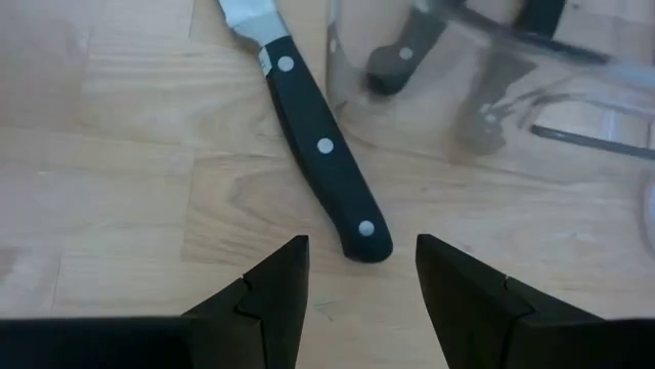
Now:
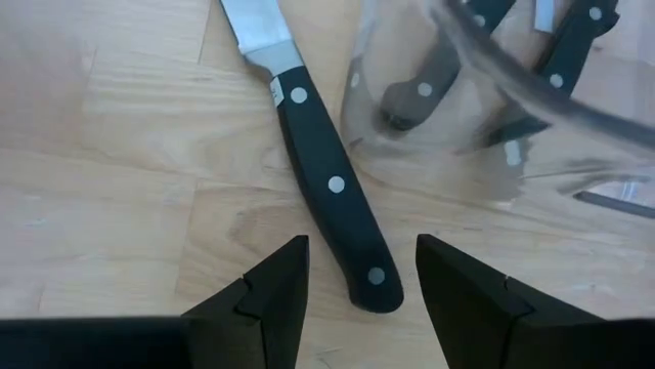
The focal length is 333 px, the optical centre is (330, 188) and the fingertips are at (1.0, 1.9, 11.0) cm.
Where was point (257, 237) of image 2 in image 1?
[254, 200]
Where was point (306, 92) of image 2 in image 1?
[293, 61]
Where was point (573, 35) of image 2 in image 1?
out of view
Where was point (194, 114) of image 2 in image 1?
[188, 88]
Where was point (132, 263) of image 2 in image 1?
[140, 230]
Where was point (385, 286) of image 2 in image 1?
[375, 237]
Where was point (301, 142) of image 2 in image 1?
[290, 108]
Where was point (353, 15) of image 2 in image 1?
out of view
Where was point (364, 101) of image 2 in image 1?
[346, 66]
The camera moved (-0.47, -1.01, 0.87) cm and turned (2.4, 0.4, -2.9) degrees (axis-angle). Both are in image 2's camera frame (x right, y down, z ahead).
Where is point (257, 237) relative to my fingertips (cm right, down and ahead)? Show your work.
Same point in image 1: (254, 200)
Lens distortion: small
With the camera's turn undone = (254, 200) rotated by (-2.4, -0.4, 2.9) degrees = (251, 210)
Shift in y = 210 − 237 = -27 px
Pixels from centre = 210 − 188 = 22 px
Depth = (focal length × move down − pixels from centre × move ahead) ÷ shift = (333 × (-1.01) − 22 × 0.87) ÷ (-27) = (-336.33 − 19.14) ÷ (-27) = -355.47 ÷ (-27) = 13.2 cm
Right of the camera = (x − centre x) × depth ÷ focal length = (257 − 330) × 13.2 ÷ 333 = -2.9 cm
Down from the camera = (y − centre y) × depth ÷ focal length = (237 − 188) × 13.2 ÷ 333 = 1.9 cm
Offset = (right, down, depth) − fingertips = (-2.9, 1.9, 13.2) − (1.0, 1.9, 11.0) = (-3.9, 0.0, 2.2) cm
If I closed now, would that point be between the fingertips? no
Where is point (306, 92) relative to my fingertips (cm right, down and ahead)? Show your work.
Same point in image 1: (293, 61)
Lens distortion: small
With the camera's turn undone = (293, 61) rotated by (-2.4, -0.4, 2.9) degrees = (297, 75)
Shift in y = 75 − 92 = -17 px
Pixels from centre = 75 − 188 = -113 px
Depth = (focal length × move down − pixels from centre × move ahead) ÷ shift = (333 × (-1.01) − (-113) × 0.87) ÷ (-17) = (-336.33 − (-98.31)) ÷ (-17) = -238.02 ÷ (-17) = 14.0 cm
Right of the camera = (x − centre x) × depth ÷ focal length = (306 − 330) × 14.0 ÷ 333 = -1.0 cm
Down from the camera = (y − centre y) × depth ÷ focal length = (92 − 188) × 14.0 ÷ 333 = -4.0 cm
Offset = (right, down, depth) − fingertips = (-1.0, -4.0, 14.0) − (1.0, 1.9, 11.0) = (-2.0, -5.9, 3.0) cm
If I closed now, would that point be between the fingertips? no
